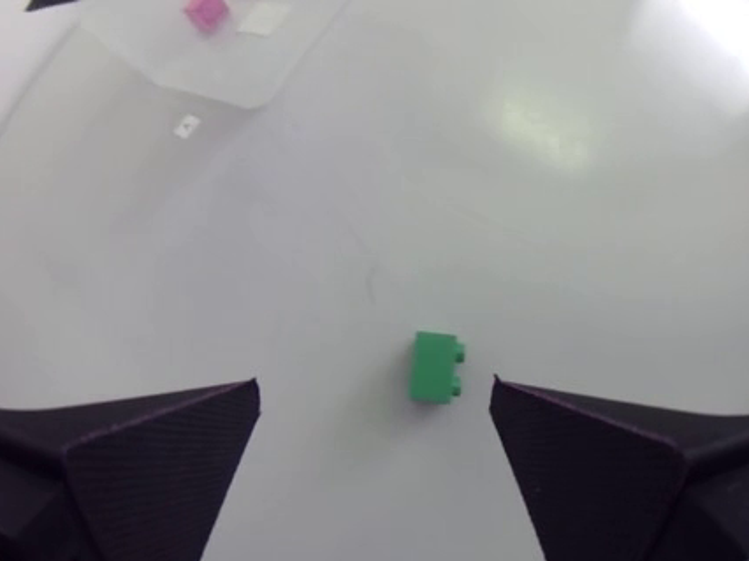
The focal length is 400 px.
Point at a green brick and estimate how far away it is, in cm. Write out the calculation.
Pixel: (436, 368)
Opposite edges: (434, 402), (440, 332)
Span in the image = sqrt((440 - 434)^2 + (402 - 332)^2) = 70 px
Actual span: about 3.2 cm
Depth = focal length * actual span / span in the image = 400 * 3.2 / 70 = 18.3 cm
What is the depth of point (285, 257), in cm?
23.1
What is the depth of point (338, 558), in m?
0.193
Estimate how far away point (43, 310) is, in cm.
25.9
